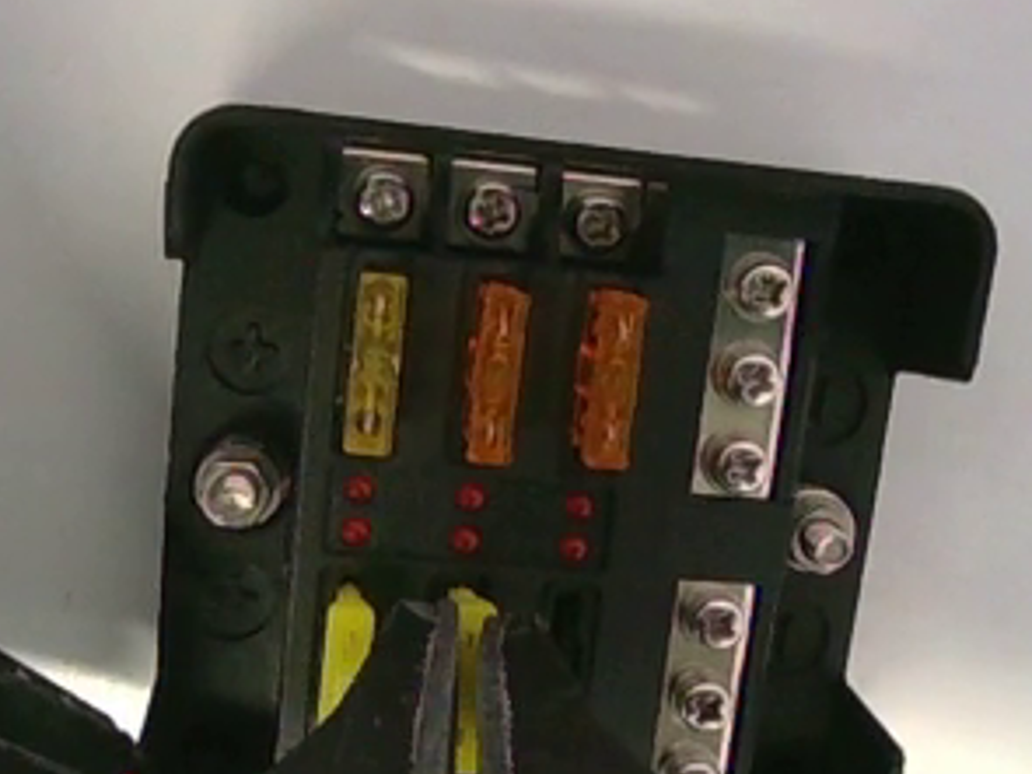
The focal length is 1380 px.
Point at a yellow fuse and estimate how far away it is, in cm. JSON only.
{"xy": [379, 320], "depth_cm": 14.2}
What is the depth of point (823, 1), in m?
0.164
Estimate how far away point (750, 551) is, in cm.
15.1
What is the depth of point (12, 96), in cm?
15.7
